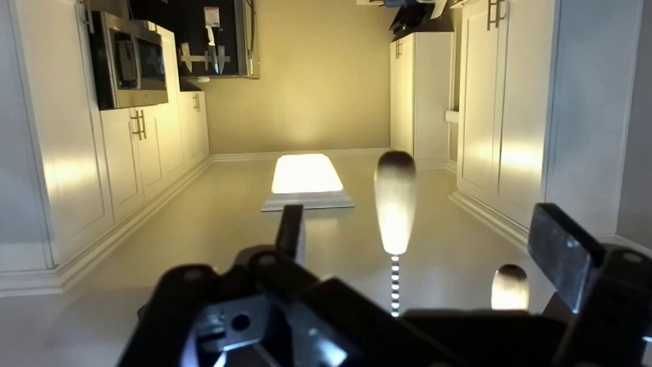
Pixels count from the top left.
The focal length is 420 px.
Prompt: what depth is the white-and-red label at pixel (211, 16) at
Response: 3.20 m

Prompt: am i right that pixel (636, 216) is further from camera than pixel (509, 202)
Response: no

Prompt: Which sits closer to the camera, pixel (538, 164) or the microwave at pixel (133, 61), in this frame?
Response: pixel (538, 164)

Prompt: how far behind pixel (625, 8), depth-wise, is pixel (226, 217)?
Response: 0.75 m

Prompt: Tell me how far it is between the white-and-red label at pixel (211, 16) and the microwave at pixel (133, 61).
Response: 1.28 m

Prompt: Tell me the distance between the camera and pixel (312, 25).
Response: 3.85 m

Prompt: What's the distance to pixel (611, 179) from the camera position?
Response: 1.74 m

Prompt: dist pixel (509, 202) to pixel (312, 25)?
Response: 2.57 m

